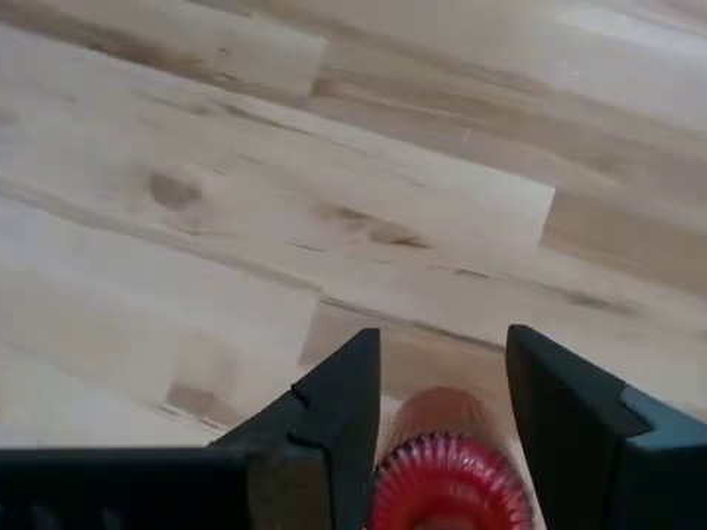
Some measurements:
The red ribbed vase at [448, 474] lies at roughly 15.3 centimetres from the camera.
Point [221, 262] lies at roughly 27.3 centimetres from the camera.
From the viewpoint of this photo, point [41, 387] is 28.7 centimetres away.
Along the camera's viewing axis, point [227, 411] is 26.7 centimetres out.
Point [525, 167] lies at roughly 24.7 centimetres from the camera.
